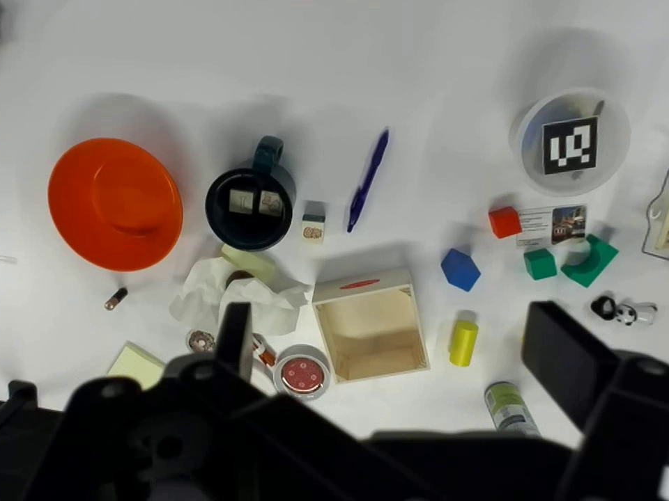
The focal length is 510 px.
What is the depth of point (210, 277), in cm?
72.1
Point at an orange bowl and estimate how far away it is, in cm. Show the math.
Pixel: (114, 203)
Opposite edges: (64, 153), (166, 255)
Size in the image = sqrt((166 - 64)^2 + (255 - 153)^2) = 144 px
True size ≈ 18.3 cm
Depth = focal length * true size / size in the image = 510 * 18.3 / 144 = 64.8 cm
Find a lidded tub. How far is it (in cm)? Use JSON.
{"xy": [612, 138], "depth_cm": 54.5}
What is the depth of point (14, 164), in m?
0.717
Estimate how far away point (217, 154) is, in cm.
67.8
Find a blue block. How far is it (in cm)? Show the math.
Pixel: (460, 269)
Opposite edges: (451, 284), (468, 255)
Size in the image = sqrt((468 - 451)^2 + (284 - 255)^2) = 34 px
True size ≈ 4.4 cm
Depth = focal length * true size / size in the image = 510 * 4.4 / 34 = 66.0 cm
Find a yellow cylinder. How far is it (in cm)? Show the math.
Pixel: (463, 343)
Opposite edges: (456, 366), (468, 320)
Size in the image = sqrt((468 - 456)^2 + (366 - 320)^2) = 48 px
True size ≈ 6.7 cm
Depth = focal length * true size / size in the image = 510 * 6.7 / 48 = 71.2 cm
